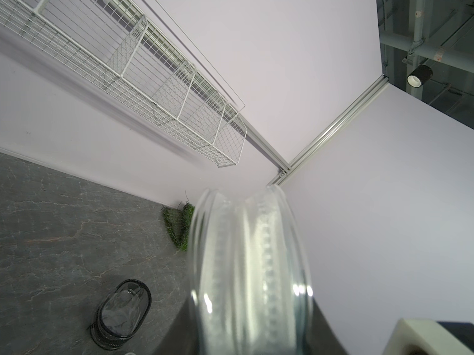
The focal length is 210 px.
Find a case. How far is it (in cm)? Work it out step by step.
Position in the image: (248, 272)
Opposite edges: (188, 273), (307, 269)
Apparent size = sqrt((307 - 188)^2 + (273 - 269)^2) = 119 px
True size ≈ 3.8 cm
Distance from the camera = focal length * true size / apparent size = 210 * 3.8 / 119 = 6.7 cm
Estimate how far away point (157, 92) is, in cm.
52.9
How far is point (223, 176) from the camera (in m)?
0.833
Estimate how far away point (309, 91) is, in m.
0.766
